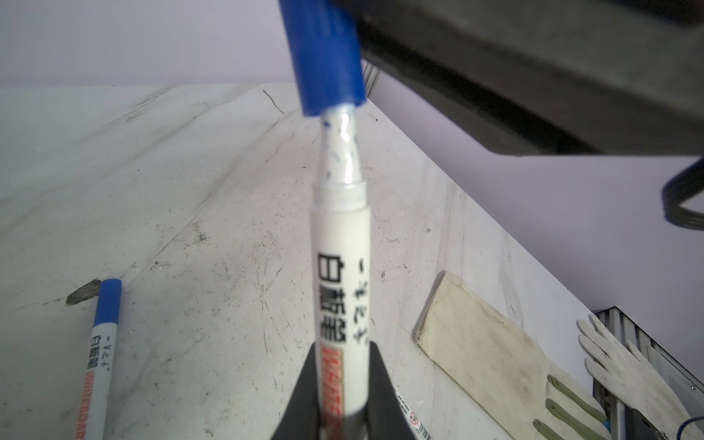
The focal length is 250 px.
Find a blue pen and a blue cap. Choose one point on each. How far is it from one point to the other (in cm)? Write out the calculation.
Blue pen: pixel (103, 338), depth ~ 18.0 cm
Blue cap: pixel (111, 286), depth ~ 20.0 cm
Difference in the image plane ~ 3.3 cm
Depth difference = 20.0 - 18.0 = 2.0 cm
Total distance = sqrt(difference in the image plane**2 + depth difference**2) = sqrt(3.3**2 + 2.0**2) = 3.9 cm
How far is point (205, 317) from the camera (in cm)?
22.3
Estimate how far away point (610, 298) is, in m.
0.489
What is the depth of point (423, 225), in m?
0.419
